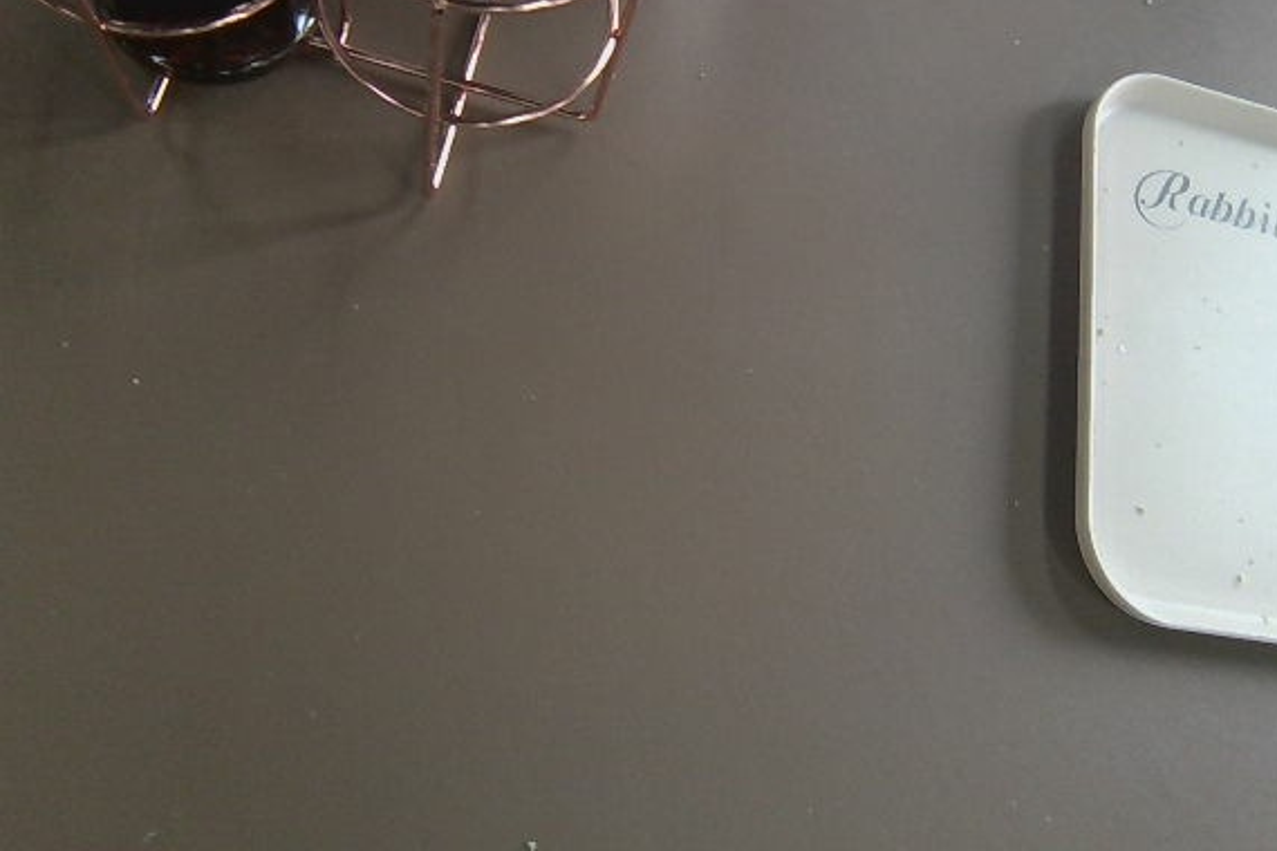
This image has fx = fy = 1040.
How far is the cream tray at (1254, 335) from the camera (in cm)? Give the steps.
Real span ≈ 22.0 cm
Edge pixels: (1254, 104), (1254, 639)
Span in the image = 639 - 104 = 535 px
Depth = focal length · real span / span in the image = 1040 · 22.0 / 535 = 42.8 cm
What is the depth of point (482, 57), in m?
0.361
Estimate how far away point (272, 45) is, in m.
0.320
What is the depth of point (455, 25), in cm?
36.3
